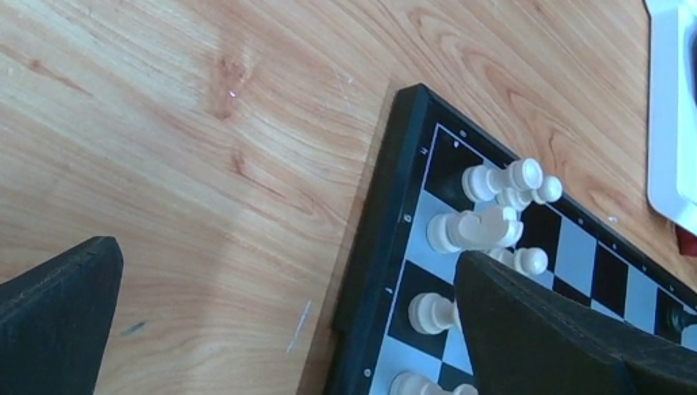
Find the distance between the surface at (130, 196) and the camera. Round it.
~0.19 metres

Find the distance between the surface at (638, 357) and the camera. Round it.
~0.08 metres

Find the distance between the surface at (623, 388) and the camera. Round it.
~0.08 metres

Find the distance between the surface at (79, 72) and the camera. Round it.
~0.18 metres

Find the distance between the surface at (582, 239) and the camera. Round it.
~0.32 metres

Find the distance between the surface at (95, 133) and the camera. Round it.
~0.18 metres

